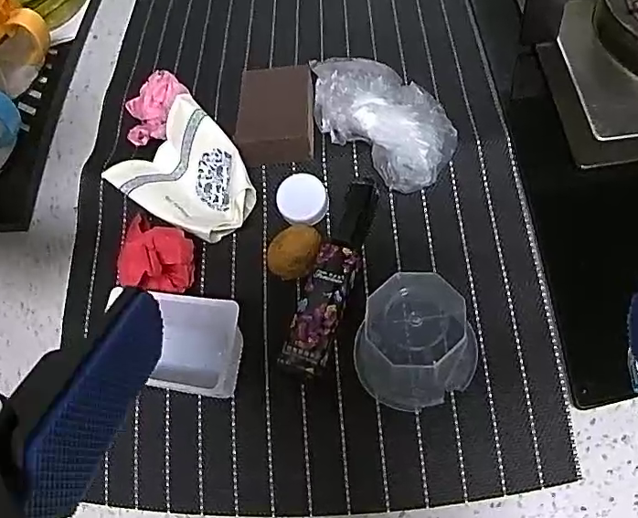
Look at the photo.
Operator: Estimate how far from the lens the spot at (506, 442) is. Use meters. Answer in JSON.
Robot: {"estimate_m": 0.279}
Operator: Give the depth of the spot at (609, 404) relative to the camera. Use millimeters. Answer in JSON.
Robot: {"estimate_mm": 275}
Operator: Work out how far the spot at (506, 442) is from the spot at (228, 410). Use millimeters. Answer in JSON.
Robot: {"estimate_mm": 152}
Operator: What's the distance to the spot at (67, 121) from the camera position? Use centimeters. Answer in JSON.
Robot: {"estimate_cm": 42.5}
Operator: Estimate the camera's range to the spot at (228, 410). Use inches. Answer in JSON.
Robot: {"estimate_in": 12.3}
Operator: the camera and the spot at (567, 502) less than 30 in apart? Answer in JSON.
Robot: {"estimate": true}
